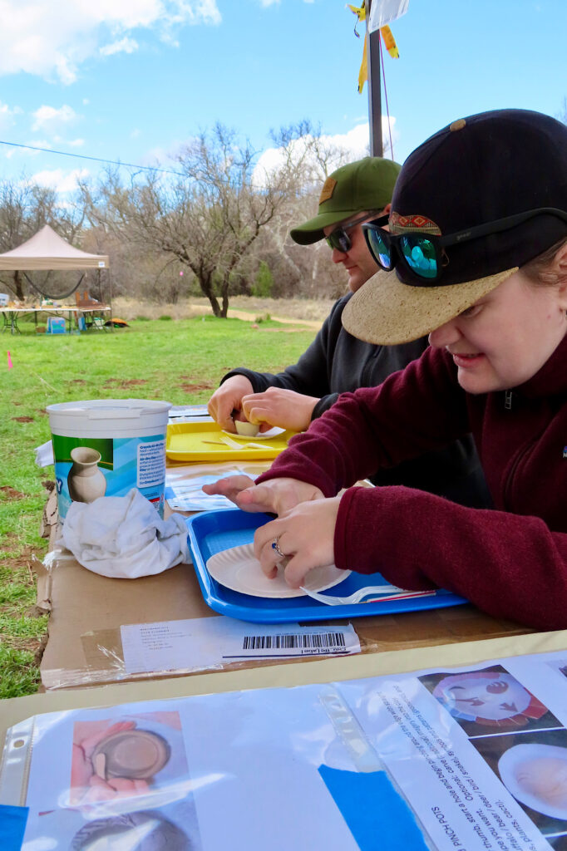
> Is the white paper plate at (254, 579) at less than 80 cm from the camera?
No.
> Is the yellow plastic tray at (201, 450) at less than 220 cm from the camera?
Yes.
> Is the white paper at (225, 642) at less than 37 cm from the camera?
No.
> Is the spot at (401, 721) at less than 52 cm from the camera?
No.
> Is the blue plastic tray at (293, 607) at less than 40 cm from the camera?
No.
